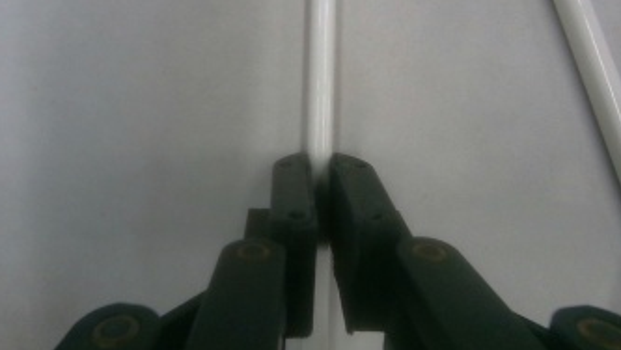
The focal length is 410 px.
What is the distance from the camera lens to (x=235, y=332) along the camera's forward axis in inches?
1.99

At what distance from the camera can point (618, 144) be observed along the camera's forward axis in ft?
0.375

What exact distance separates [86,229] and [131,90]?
40 mm

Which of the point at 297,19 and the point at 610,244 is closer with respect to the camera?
the point at 297,19

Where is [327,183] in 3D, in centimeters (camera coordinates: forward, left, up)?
(9.5, -0.4, -0.2)

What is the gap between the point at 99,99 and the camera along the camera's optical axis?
9.9 cm

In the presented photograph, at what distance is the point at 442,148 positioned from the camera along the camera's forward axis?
0.361 feet

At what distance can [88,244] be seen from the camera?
0.350ft

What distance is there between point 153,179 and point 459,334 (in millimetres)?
82

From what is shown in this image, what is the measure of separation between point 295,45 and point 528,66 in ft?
0.200

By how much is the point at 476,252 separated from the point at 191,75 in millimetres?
91

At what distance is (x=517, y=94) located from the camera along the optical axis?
0.109 m

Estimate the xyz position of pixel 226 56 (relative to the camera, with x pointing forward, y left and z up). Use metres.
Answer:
(0.100, 0.021, 0.030)

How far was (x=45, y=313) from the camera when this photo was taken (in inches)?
4.33

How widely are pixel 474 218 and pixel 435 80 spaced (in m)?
0.040

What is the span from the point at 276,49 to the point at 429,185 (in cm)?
5.4

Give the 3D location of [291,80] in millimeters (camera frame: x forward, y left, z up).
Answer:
(103, 5, 24)

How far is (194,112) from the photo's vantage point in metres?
0.102

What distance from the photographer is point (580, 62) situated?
109 millimetres
